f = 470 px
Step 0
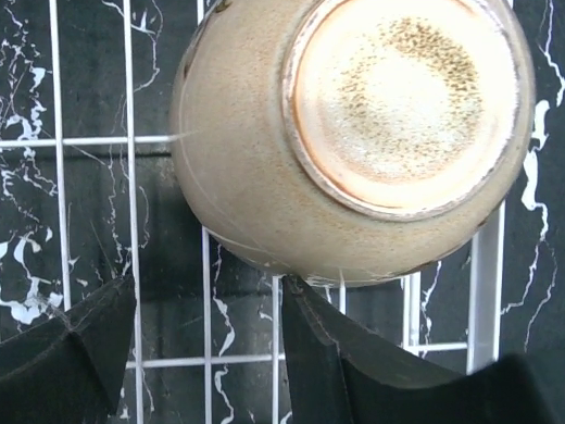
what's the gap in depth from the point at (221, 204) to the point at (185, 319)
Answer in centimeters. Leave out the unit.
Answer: 8.5
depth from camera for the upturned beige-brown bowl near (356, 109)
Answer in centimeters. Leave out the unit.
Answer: 11.6
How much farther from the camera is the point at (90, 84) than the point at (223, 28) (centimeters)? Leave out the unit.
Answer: 7.9
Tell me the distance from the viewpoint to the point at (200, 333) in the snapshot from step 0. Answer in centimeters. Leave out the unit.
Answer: 21.9
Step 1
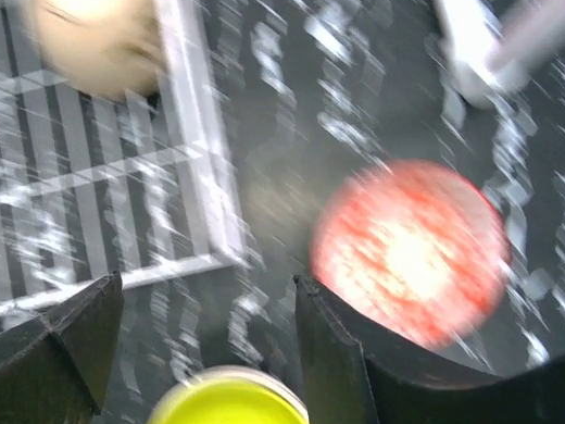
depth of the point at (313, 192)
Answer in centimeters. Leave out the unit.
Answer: 39.4
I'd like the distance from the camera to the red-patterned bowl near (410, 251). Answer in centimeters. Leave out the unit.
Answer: 32.2
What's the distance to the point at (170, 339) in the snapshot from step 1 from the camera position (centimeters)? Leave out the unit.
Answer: 37.9
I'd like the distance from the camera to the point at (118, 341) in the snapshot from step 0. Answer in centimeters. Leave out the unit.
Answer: 12.0
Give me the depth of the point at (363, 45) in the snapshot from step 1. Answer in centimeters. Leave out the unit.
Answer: 40.8
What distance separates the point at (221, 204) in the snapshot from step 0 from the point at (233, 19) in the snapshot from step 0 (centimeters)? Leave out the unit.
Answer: 4.9
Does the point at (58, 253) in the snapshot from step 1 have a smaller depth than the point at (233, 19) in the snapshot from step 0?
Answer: No
